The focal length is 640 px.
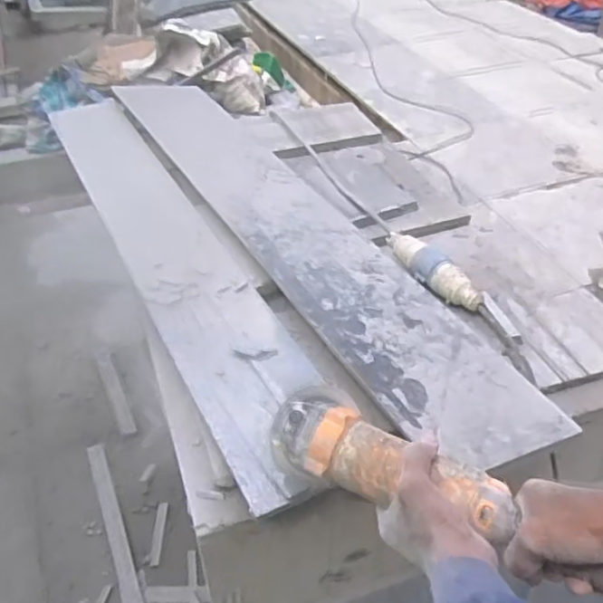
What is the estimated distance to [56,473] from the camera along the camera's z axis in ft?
5.37

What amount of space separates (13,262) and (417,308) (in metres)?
1.96

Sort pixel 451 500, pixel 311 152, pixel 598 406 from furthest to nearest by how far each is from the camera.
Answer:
1. pixel 311 152
2. pixel 598 406
3. pixel 451 500

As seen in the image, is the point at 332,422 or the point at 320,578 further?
the point at 320,578

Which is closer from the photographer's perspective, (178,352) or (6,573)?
(178,352)

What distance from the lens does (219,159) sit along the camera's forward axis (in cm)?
120.7

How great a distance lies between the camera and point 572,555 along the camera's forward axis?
1.559 feet

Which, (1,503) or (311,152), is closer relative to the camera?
(311,152)

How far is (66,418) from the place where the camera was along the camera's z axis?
178.1 centimetres

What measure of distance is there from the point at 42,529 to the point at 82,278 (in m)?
0.98

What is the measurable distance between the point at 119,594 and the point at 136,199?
865mm

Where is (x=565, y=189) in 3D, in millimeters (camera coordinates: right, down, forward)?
(1090, -462, 2663)

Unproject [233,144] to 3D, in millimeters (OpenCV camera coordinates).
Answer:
(-136, -313, 1283)

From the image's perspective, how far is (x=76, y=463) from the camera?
1659 mm

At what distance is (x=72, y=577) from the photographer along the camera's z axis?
1.42 meters

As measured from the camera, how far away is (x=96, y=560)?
1451 millimetres

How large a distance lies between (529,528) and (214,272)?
0.62m

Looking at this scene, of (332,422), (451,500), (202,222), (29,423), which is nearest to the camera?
(451,500)

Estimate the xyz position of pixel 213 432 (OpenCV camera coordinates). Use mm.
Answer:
(-103, 153, 753)

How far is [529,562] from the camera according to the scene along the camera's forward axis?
1.630ft

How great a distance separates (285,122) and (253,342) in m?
0.74

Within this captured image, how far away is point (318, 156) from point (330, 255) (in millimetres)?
384

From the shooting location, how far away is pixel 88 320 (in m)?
2.12
